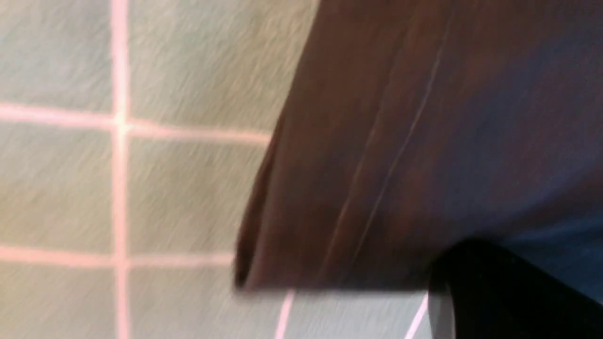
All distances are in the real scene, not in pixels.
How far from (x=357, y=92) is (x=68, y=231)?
0.243ft

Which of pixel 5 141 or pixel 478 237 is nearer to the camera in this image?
pixel 5 141

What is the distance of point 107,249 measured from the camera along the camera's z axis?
10.5 cm

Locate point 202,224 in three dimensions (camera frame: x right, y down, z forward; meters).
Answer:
(-0.025, 0.012, 0.106)

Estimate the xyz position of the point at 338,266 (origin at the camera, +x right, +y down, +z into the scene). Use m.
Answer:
(0.009, 0.024, 0.110)

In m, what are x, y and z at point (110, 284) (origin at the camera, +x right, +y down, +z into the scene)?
(-0.050, 0.029, 0.111)

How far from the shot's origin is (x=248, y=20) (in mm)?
81

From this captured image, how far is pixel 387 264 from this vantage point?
11.0 centimetres

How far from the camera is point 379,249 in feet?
0.353

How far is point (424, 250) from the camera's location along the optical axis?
108mm

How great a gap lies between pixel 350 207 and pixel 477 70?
0.041 metres

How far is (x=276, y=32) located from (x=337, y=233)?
0.050 m

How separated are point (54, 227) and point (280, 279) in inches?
2.16

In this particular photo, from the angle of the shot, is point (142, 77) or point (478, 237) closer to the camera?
point (142, 77)

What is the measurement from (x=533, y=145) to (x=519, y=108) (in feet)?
0.033

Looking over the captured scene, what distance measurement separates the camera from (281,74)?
0.088 meters

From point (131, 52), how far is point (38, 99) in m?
0.020

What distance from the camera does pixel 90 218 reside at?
99 mm

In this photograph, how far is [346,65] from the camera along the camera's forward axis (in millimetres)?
88

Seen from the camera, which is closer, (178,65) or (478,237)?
(178,65)

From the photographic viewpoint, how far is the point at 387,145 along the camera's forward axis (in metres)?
0.096
